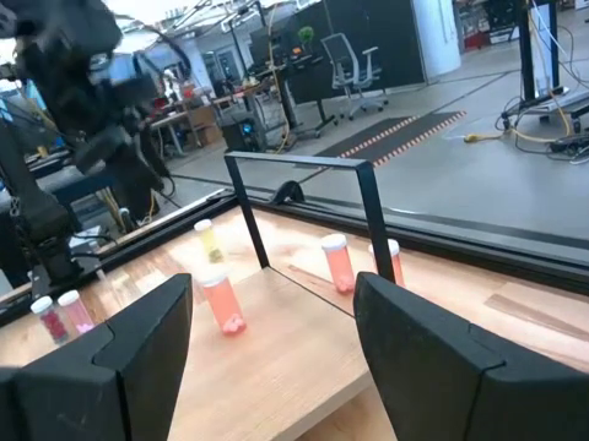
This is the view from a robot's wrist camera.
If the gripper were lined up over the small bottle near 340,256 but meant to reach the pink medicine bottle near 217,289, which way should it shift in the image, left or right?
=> left
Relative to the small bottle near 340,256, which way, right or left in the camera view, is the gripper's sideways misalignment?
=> left
